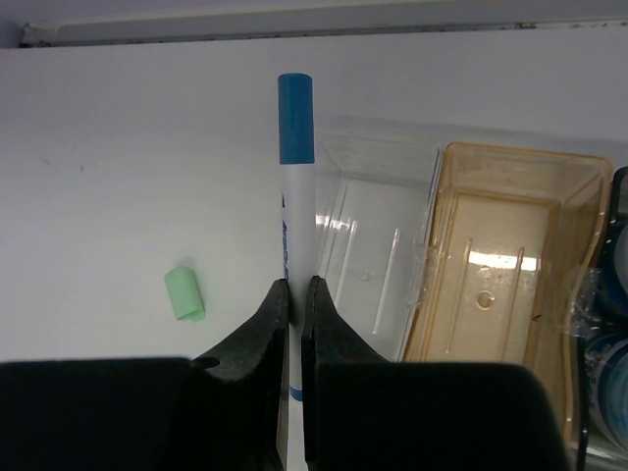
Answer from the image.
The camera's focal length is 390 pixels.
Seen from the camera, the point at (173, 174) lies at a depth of 34.7 cm.
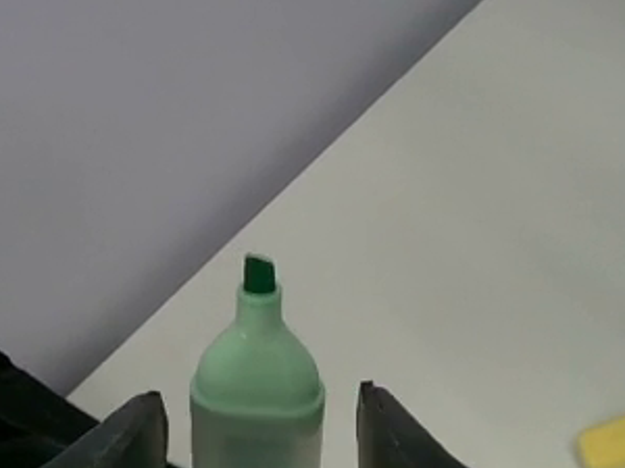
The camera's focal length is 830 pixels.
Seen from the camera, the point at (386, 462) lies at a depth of 10.5 cm.
